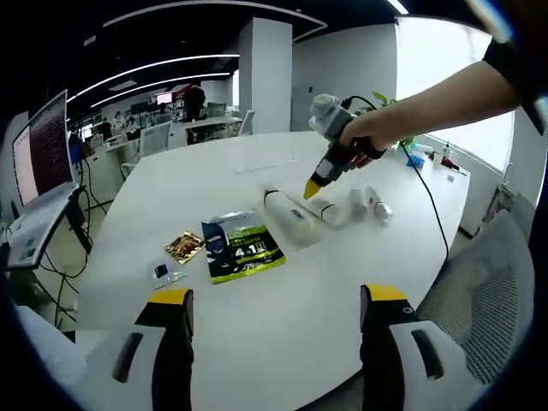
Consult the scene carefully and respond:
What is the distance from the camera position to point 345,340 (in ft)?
0.526

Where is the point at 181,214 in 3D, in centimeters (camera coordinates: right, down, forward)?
(-21.9, 2.0, 37.3)

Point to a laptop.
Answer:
(38, 163)

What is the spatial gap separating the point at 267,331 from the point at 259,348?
25mm

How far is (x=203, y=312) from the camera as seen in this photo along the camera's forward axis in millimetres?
190

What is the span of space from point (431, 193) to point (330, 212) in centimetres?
50.2

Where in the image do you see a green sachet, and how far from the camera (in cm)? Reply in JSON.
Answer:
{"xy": [242, 247], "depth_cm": 29.4}

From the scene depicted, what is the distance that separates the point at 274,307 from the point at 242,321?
0.146ft

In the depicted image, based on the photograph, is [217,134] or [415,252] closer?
[415,252]

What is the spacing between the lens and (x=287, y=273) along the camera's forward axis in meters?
0.253

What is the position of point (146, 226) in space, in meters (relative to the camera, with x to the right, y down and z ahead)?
(-0.295, 0.047, 0.330)

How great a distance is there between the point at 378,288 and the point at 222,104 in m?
4.004

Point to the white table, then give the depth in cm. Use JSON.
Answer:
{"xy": [282, 317], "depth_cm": 19.3}

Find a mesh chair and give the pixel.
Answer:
[488, 283]

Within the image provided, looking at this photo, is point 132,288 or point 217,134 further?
point 217,134

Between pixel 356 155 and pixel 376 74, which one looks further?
pixel 376 74

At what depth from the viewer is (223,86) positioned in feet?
16.706

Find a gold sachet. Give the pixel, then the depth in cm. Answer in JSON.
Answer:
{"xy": [184, 247], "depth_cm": 28.7}

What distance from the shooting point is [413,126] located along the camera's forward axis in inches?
7.55

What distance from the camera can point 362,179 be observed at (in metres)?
0.547

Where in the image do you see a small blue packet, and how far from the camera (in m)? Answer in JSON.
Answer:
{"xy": [160, 271], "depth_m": 0.238}

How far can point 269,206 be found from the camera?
0.367 metres

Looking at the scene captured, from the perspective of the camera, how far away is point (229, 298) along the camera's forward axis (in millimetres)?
214
